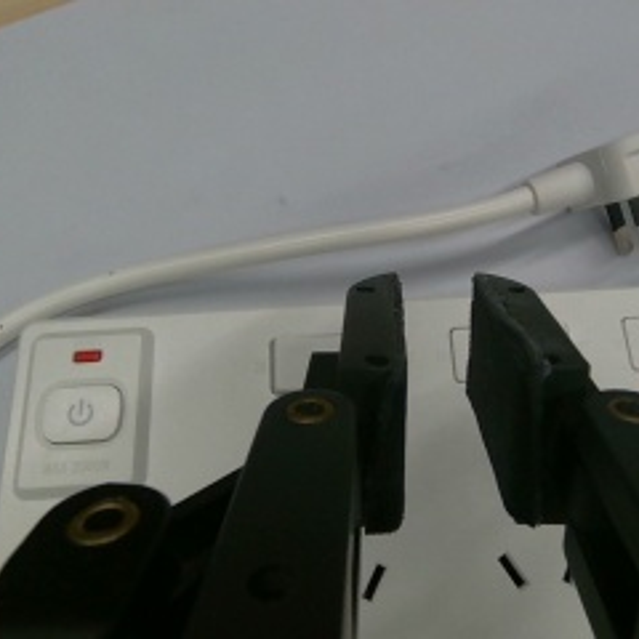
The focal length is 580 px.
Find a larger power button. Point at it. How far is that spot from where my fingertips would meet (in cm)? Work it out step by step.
Where the fingertips would meet: at (448, 330), depth ≈ 11.2 cm
Larger power button: at (81, 416), depth ≈ 13.3 cm
Ahead = object depth − fingertip depth = 13.3 − 11.2 = 2.1 cm
Right of the fingertips ≈ -8.3 cm
Down from the fingertips ≈ 2.0 cm
Total distance = √(ahead² + right² + down²) = √(2.1² + (-8.3)² + 2.0²) = 8.8 cm
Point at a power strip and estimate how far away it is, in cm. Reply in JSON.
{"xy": [145, 395], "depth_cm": 13.6}
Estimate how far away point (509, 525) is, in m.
0.129
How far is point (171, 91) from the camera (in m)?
0.196
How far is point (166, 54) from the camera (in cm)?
20.2
